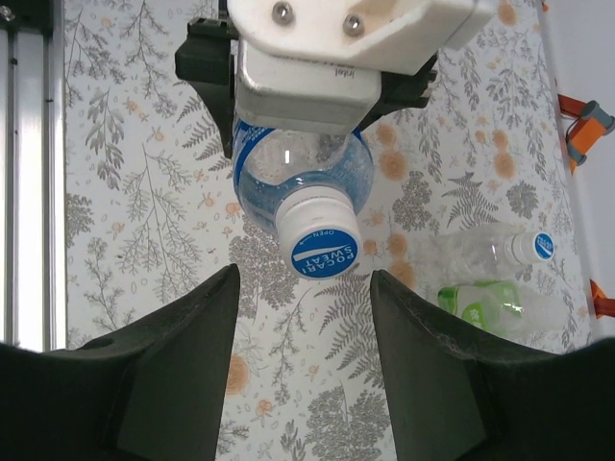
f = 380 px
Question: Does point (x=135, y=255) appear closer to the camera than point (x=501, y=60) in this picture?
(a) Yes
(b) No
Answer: (a) Yes

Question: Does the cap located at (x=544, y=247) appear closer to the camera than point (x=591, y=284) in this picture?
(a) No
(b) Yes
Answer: (b) Yes

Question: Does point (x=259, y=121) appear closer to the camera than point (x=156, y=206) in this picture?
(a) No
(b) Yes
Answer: (b) Yes

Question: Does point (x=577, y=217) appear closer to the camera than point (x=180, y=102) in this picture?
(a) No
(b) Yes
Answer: (a) No

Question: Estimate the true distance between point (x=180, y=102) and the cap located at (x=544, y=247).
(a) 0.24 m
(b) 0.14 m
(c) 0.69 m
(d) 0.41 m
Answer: (d) 0.41 m

